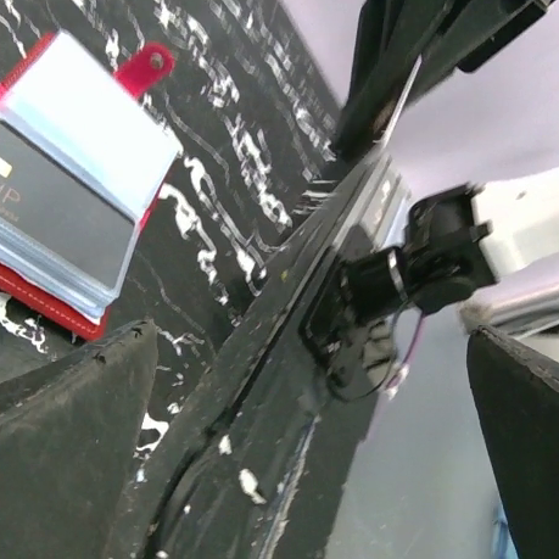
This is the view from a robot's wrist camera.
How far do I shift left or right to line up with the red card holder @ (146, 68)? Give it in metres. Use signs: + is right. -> -0.109
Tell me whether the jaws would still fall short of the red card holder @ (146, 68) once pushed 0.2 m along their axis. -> Yes.
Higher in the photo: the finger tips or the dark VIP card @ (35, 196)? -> The dark VIP card @ (35, 196).
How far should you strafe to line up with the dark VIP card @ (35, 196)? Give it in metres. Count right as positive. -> -0.135
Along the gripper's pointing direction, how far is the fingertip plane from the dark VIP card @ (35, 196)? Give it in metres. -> 0.108
